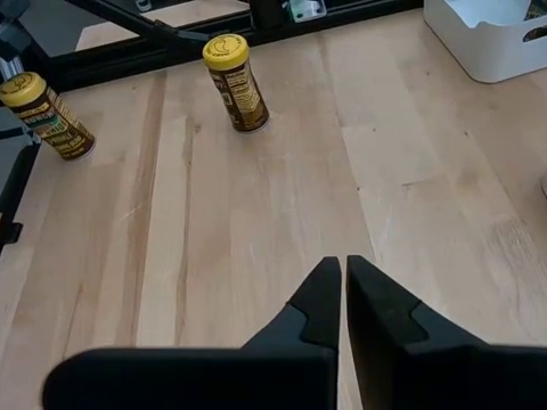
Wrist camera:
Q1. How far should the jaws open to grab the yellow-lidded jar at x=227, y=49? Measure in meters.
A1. Maybe 0.041 m.

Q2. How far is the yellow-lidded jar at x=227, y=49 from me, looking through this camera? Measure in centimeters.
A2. I'd say 38.6 cm.

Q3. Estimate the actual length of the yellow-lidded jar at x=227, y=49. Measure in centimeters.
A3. About 11.3 cm, I think.

